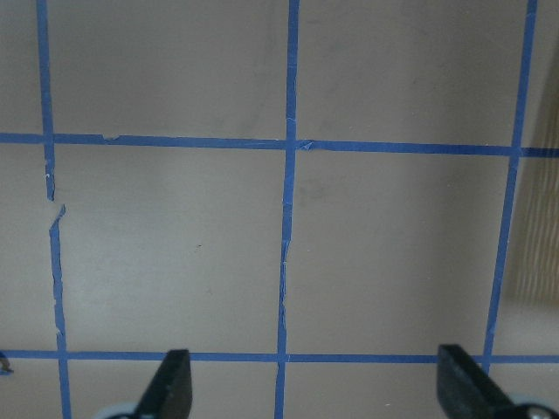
From where the picture was taken, point column 152, row 323 is about 17.7 inches away.
The distance between the lens and point column 317, row 367 is 18.3 inches.
Seen from the camera, point column 96, row 255 lies at a depth of 17.0 inches.
The direct distance between point column 437, row 158 and point column 152, row 117 works out to 11.7 inches.
The camera is separated from point column 508, row 285 by 17.9 inches.
Going straight from point column 96, row 255 to point column 508, row 285 covers 17.9 inches.
